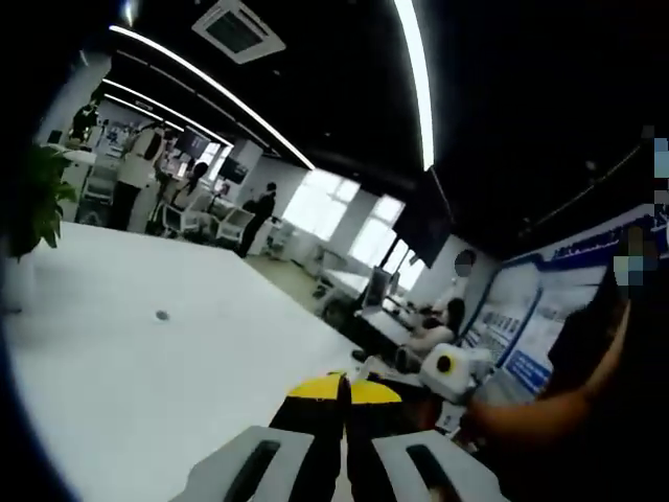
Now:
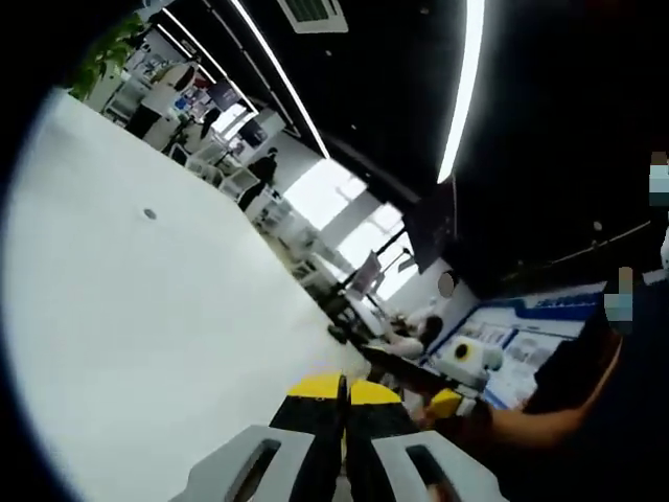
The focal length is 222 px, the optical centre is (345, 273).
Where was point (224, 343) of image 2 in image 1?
[260, 407]
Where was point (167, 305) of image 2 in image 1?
[208, 394]
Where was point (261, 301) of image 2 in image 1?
[284, 353]
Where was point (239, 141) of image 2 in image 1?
[223, 182]
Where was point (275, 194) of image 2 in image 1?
[274, 219]
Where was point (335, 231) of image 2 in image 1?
[342, 237]
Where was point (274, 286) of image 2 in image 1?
[292, 331]
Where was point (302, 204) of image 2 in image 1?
[303, 220]
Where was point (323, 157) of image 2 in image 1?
[309, 169]
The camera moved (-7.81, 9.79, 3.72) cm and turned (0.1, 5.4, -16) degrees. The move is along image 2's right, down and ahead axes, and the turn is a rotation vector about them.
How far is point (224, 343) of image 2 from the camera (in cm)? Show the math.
Same point in image 1: (260, 407)
Lens distortion: too large to triangulate
Depth ≈ 31.2 cm
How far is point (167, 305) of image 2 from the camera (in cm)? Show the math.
Same point in image 1: (208, 394)
Lens distortion: too large to triangulate
Depth ≈ 25.3 cm
